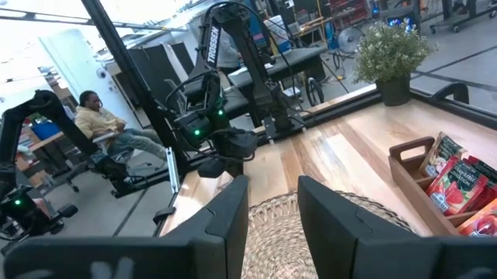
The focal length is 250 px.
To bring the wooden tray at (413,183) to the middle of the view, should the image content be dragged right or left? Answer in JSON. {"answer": "left"}
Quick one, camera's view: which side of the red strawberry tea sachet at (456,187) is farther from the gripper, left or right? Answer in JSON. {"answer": "right"}
